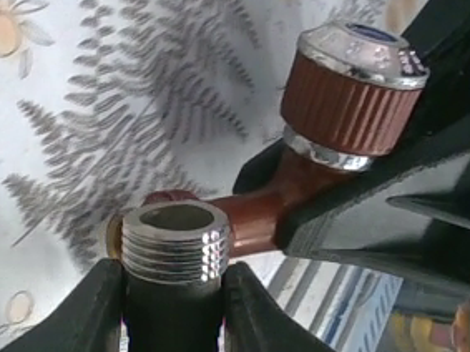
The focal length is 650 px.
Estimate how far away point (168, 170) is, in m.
0.210
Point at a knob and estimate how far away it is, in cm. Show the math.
Location: (357, 77)
Endpoints: (327, 164), (373, 29)
Size in pixels = √((373 − 327)² + (164 − 29)²) = 143 px
Physical size ≈ 4.0 cm
Distance from the camera = focal length × physical size / size in pixels = 650 × 4.0 / 143 = 18.2 cm
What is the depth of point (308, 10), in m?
0.293
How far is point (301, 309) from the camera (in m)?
0.312
